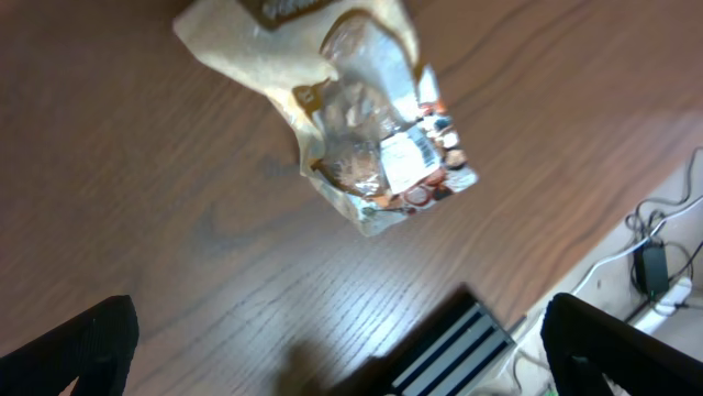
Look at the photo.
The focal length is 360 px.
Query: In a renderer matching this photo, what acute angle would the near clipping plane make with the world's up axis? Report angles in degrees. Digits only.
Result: 77
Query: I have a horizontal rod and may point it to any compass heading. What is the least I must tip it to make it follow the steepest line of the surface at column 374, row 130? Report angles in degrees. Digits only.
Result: 11
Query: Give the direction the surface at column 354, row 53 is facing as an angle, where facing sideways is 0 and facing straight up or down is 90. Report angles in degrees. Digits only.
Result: 66
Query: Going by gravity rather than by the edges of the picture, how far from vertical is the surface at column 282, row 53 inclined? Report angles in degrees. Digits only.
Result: 79
